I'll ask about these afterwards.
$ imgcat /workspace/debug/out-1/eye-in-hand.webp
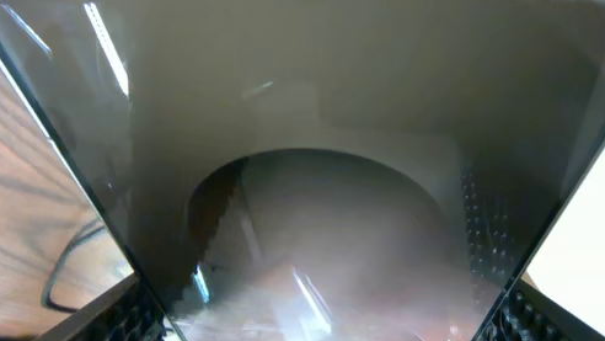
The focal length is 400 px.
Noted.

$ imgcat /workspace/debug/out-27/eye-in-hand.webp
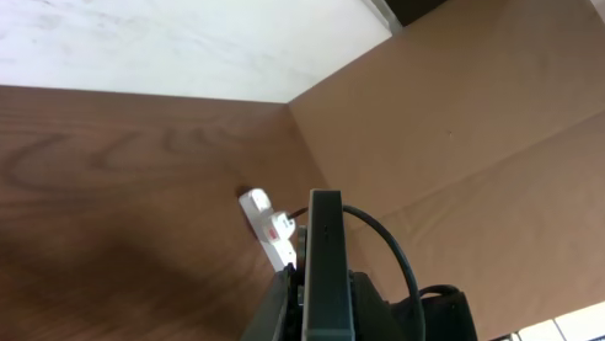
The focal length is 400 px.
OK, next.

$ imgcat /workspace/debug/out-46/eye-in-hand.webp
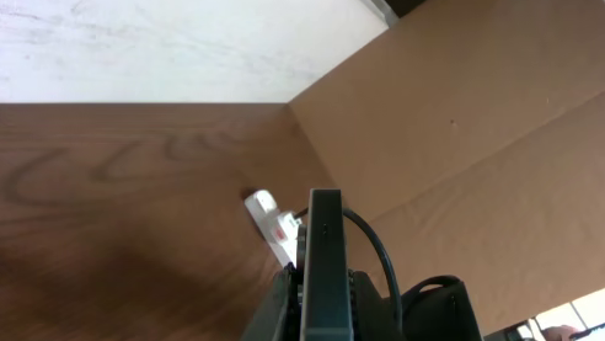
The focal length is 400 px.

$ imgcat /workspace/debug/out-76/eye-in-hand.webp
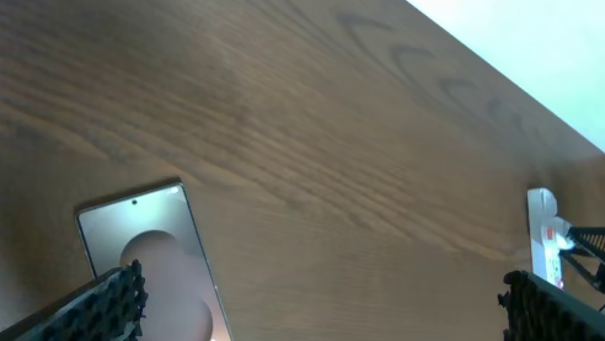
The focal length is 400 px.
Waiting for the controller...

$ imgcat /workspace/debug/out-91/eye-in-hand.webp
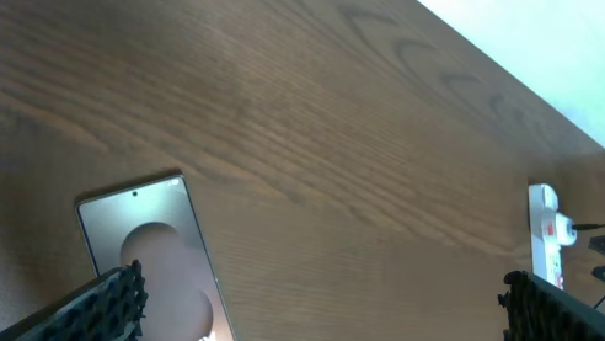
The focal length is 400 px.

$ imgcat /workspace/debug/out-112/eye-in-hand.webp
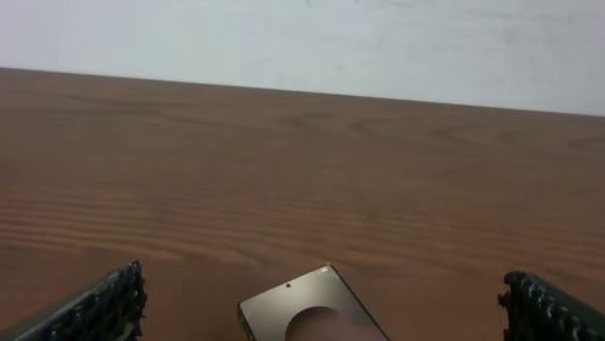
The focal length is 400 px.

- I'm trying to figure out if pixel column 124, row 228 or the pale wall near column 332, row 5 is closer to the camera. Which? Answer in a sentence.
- Of pixel column 124, row 228 and the pale wall near column 332, row 5, the camera is closer to pixel column 124, row 228.
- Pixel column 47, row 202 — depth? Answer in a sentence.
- Pixel column 47, row 202 lies at roughly 39.7cm from the camera.
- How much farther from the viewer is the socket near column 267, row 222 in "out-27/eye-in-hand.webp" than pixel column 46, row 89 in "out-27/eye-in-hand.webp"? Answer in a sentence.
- The depth of the socket near column 267, row 222 in "out-27/eye-in-hand.webp" minus the depth of pixel column 46, row 89 in "out-27/eye-in-hand.webp" comes out to 21.7cm.
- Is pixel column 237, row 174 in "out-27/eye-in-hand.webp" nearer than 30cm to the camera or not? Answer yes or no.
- no
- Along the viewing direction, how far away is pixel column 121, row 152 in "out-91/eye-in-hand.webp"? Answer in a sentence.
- Pixel column 121, row 152 in "out-91/eye-in-hand.webp" appears at a camera distance of 31.6cm.
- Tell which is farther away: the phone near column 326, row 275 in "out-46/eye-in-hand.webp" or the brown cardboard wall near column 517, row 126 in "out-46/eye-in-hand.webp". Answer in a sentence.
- For the phone near column 326, row 275 in "out-46/eye-in-hand.webp" versus the brown cardboard wall near column 517, row 126 in "out-46/eye-in-hand.webp", the deeper object is the brown cardboard wall.
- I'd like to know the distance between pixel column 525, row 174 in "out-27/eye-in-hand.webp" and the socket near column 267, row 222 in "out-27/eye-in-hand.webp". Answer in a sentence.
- As the crow flies, pixel column 525, row 174 in "out-27/eye-in-hand.webp" to the socket near column 267, row 222 in "out-27/eye-in-hand.webp" is 63.9cm.
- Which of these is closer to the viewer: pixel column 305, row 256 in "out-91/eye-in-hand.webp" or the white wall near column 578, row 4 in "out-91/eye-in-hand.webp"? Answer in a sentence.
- Of pixel column 305, row 256 in "out-91/eye-in-hand.webp" and the white wall near column 578, row 4 in "out-91/eye-in-hand.webp", nearest the camera position is pixel column 305, row 256 in "out-91/eye-in-hand.webp".
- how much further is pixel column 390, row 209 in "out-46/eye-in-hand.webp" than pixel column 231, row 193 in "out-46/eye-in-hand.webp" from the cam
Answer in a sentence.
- Depth-wise, pixel column 390, row 209 in "out-46/eye-in-hand.webp" exceeds pixel column 231, row 193 in "out-46/eye-in-hand.webp" by 35.3cm.
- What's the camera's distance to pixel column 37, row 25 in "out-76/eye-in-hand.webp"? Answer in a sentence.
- Pixel column 37, row 25 in "out-76/eye-in-hand.webp" appears at a camera distance of 30.2cm.
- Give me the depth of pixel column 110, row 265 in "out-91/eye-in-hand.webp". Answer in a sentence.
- The depth of pixel column 110, row 265 in "out-91/eye-in-hand.webp" is 30.0cm.
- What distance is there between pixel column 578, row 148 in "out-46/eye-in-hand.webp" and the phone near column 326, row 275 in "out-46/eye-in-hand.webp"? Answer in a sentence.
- The distance of pixel column 578, row 148 in "out-46/eye-in-hand.webp" from the phone near column 326, row 275 in "out-46/eye-in-hand.webp" is about 101.0cm.
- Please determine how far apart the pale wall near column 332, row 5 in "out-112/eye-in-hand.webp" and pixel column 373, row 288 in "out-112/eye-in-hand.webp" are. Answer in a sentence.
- Measured point to point, the pale wall near column 332, row 5 in "out-112/eye-in-hand.webp" and pixel column 373, row 288 in "out-112/eye-in-hand.webp" are 40.8cm apart.
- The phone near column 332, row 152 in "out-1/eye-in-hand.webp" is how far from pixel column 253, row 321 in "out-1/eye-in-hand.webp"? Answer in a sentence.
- From pixel column 253, row 321 in "out-1/eye-in-hand.webp" to the phone near column 332, row 152 in "out-1/eye-in-hand.webp" it is 5.2cm.
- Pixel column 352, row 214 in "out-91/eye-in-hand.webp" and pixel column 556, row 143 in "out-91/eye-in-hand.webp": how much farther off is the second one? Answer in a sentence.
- Taking pixel column 352, row 214 in "out-91/eye-in-hand.webp" as the reference, pixel column 556, row 143 in "out-91/eye-in-hand.webp" is farther away by 35.8cm.
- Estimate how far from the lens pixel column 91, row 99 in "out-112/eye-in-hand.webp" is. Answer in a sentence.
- The camera sees pixel column 91, row 99 in "out-112/eye-in-hand.webp" at a depth of 59.1cm.
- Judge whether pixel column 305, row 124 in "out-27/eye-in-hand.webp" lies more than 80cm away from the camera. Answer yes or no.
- yes
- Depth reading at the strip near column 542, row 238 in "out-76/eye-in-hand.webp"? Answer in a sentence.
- Measured from the camera, the strip near column 542, row 238 in "out-76/eye-in-hand.webp" is 64.3cm away.
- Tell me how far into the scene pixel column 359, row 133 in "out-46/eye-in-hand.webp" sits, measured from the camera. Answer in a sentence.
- Along the camera's viewing axis, pixel column 359, row 133 in "out-46/eye-in-hand.webp" is 109.1cm out.
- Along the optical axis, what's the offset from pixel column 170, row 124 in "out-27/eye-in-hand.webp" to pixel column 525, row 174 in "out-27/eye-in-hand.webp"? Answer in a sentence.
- The depth of pixel column 525, row 174 in "out-27/eye-in-hand.webp" exceeds that of pixel column 170, row 124 in "out-27/eye-in-hand.webp" by 24.0cm.
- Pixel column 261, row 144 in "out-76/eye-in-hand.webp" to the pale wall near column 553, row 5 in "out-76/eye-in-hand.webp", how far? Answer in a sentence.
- The distance from pixel column 261, row 144 in "out-76/eye-in-hand.webp" to the pale wall near column 553, row 5 in "out-76/eye-in-hand.webp" is 49.0cm.
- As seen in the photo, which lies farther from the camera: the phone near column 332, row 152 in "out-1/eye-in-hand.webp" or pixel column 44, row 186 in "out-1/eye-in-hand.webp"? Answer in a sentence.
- Between the phone near column 332, row 152 in "out-1/eye-in-hand.webp" and pixel column 44, row 186 in "out-1/eye-in-hand.webp", the one lying at greater depth is pixel column 44, row 186 in "out-1/eye-in-hand.webp".
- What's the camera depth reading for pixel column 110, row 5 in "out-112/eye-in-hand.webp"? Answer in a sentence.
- Along the camera's viewing axis, pixel column 110, row 5 in "out-112/eye-in-hand.webp" is 59.4cm out.
